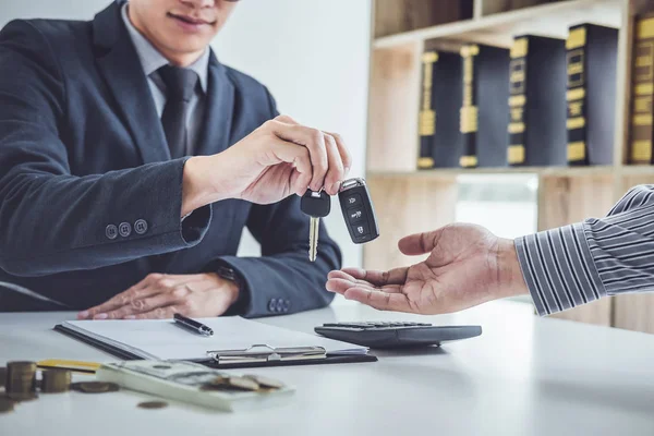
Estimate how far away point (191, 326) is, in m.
1.194
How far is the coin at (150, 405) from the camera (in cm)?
76.0
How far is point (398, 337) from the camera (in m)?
1.145
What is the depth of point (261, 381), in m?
0.799
